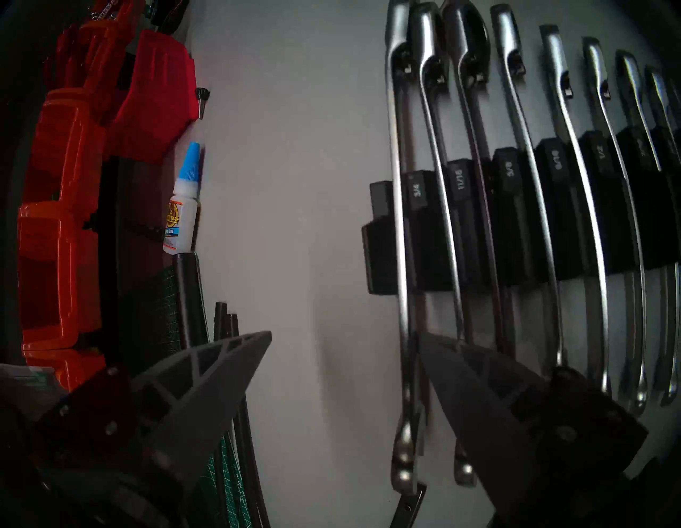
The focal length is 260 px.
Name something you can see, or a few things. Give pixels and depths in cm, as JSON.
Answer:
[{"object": "long thick wrench", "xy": [399, 220], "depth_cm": 11.2}]

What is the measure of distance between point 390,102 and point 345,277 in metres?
0.097

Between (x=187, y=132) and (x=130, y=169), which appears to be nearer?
(x=187, y=132)

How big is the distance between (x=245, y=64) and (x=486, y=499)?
0.365 metres

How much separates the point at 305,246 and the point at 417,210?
0.277 ft

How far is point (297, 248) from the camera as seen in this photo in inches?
6.92

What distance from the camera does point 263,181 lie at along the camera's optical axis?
0.194 metres

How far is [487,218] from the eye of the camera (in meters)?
0.096

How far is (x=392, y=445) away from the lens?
0.140 m

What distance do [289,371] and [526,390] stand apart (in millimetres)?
151

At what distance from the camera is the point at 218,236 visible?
224 mm

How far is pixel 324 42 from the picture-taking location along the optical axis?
16.6 centimetres

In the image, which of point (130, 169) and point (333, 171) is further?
point (130, 169)

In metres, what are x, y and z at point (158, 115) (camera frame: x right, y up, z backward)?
(-0.182, 0.150, -0.226)

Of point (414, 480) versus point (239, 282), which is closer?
point (414, 480)

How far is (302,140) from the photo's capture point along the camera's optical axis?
0.572 ft

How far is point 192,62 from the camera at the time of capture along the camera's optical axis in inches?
10.41

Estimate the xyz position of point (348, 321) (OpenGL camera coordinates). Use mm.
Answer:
(6, -34, -155)
